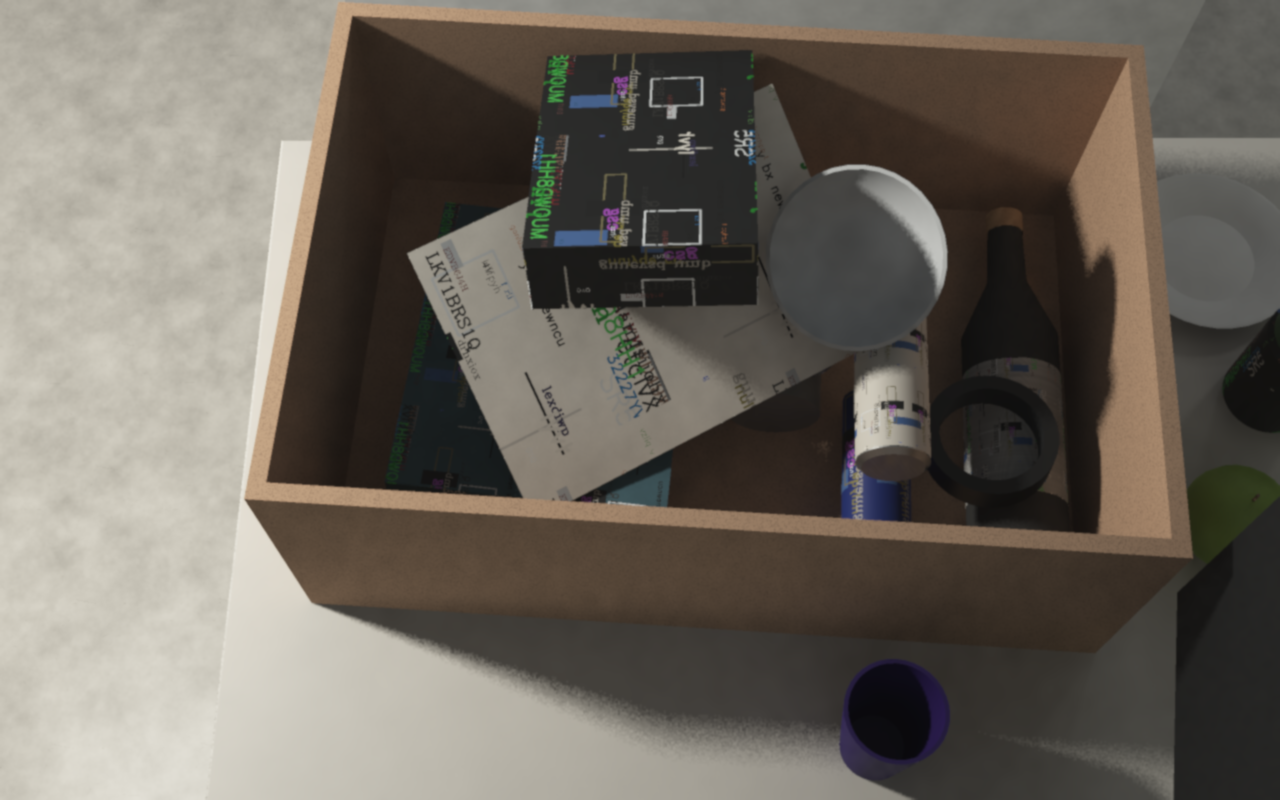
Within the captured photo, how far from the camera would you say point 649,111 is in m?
1.075

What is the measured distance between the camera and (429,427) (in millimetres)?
1115

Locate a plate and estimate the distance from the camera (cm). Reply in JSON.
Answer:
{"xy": [1219, 250], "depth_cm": 128.4}

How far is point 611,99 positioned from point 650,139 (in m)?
0.057

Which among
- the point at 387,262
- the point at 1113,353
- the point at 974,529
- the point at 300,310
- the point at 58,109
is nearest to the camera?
the point at 974,529

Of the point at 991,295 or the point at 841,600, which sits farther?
the point at 991,295

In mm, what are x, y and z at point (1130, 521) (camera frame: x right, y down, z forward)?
(338, 84, 1031)

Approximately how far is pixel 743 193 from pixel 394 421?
37.5cm

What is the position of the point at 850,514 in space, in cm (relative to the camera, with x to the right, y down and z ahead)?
(16.0, 8.7, 113.8)

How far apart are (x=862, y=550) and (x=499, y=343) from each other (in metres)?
0.294

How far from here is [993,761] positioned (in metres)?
1.104

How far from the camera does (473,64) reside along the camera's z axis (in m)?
1.162

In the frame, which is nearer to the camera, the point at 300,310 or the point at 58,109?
the point at 300,310

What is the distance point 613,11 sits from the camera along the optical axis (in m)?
1.705

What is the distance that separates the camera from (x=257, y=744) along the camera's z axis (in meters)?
1.107

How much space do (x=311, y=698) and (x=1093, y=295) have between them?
2.201 ft

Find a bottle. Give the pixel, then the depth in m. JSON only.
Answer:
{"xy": [1023, 358], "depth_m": 1.156}

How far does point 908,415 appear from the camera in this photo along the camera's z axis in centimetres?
105.0

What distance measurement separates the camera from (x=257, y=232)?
231.5 cm
